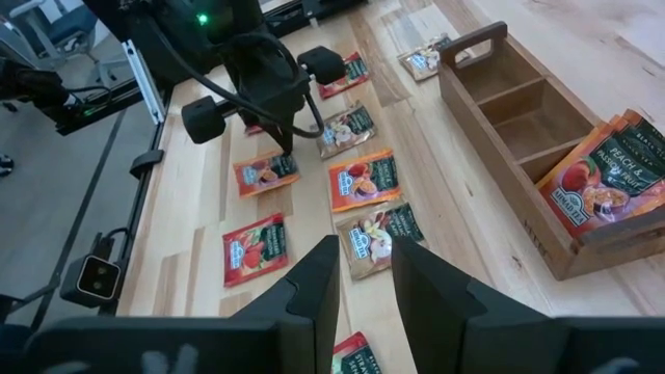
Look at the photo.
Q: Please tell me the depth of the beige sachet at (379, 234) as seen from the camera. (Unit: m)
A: About 0.323 meters.
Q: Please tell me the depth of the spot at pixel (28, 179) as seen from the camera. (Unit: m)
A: About 2.620 meters.
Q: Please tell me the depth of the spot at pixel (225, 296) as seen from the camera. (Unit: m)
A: About 0.348 meters.
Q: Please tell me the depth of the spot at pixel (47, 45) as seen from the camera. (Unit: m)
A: About 2.521 meters.
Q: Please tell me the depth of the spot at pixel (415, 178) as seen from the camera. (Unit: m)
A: About 0.351 meters.
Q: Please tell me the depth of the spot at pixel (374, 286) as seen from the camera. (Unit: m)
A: About 0.300 meters.
